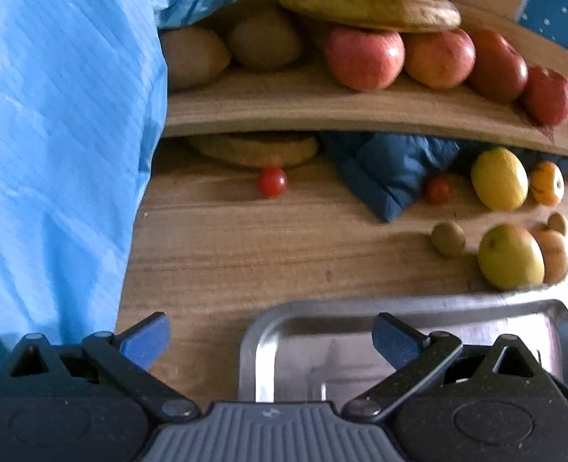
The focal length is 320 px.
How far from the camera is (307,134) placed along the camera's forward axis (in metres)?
0.253

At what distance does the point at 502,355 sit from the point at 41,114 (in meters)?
0.226

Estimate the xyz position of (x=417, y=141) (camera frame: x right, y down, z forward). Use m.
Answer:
(0.105, -0.071, 0.228)

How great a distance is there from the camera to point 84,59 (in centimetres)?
13.0

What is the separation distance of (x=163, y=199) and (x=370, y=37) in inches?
7.97

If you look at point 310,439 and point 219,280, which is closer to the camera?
point 310,439

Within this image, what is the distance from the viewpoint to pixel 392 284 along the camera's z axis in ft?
0.716

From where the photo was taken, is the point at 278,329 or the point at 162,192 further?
the point at 162,192

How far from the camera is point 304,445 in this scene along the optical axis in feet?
0.149

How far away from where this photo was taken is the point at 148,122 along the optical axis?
0.613ft

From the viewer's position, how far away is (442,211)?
9.95 inches

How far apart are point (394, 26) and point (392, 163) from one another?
10.4cm

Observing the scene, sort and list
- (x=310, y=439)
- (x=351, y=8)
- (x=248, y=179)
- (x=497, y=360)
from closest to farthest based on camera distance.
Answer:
(x=310, y=439), (x=497, y=360), (x=351, y=8), (x=248, y=179)

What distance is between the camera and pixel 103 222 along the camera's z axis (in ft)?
0.546

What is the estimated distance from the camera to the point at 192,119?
8.06 inches

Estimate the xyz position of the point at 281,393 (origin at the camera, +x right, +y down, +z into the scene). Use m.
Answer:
(-0.001, 0.099, 0.176)

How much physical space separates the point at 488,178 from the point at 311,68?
176 millimetres

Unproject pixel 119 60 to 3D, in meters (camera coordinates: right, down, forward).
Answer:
(-0.091, -0.097, 0.142)

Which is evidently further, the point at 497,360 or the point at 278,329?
the point at 278,329

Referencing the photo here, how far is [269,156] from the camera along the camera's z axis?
247mm

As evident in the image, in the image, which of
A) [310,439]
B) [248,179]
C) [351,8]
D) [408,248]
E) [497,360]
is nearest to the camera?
[310,439]

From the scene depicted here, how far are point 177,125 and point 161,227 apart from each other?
0.262ft

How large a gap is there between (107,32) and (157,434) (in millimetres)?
188
